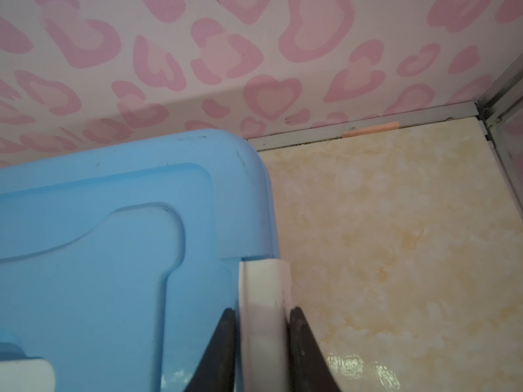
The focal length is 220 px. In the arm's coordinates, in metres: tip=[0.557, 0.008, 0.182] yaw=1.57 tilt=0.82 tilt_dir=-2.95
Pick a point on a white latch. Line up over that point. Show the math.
White latch: pixel (262, 288)
Where the gripper would land: (257, 321)
Error right in the image ≈ 0.003 m
Error up in the image ≈ 0.012 m
Image right, in the arm's axes = (cos(yaw), sin(yaw)) = (cos(1.57), sin(1.57)) = (0.001, 1.000)
Image up, in the arm's axes = (-sin(yaw), cos(yaw)) = (-1.000, 0.001)
Move = error right × image right + error up × image up = 0.003 × (0.001, 1.000) + 0.012 × (-1.000, 0.001) = (-0.012, 0.003) m
Goal = tip + move = (0.557, 0.008) + (-0.012, 0.003) = (0.545, 0.011) m
Length of the move = √((-0.012)² + 0.003²) = 0.012 m
Lined up before the move (within 0.02 m)? 0.012 < 0.02, so yes
